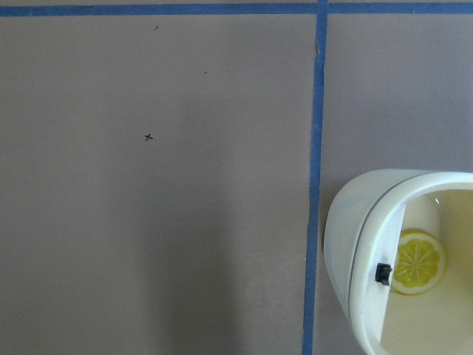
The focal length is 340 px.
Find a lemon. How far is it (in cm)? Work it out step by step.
Position in the image: (419, 262)
Endpoints: (415, 294), (426, 233)
Size in pixels = √((426 − 415)² + (294 − 233)²) = 62 px
Actual size ≈ 6.0 cm
Depth = focal length × actual size ÷ size in pixels = 340 × 6.0 ÷ 62 = 32.9 cm
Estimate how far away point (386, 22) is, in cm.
32.0
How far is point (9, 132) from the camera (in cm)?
35.2
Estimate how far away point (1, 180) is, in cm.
35.6
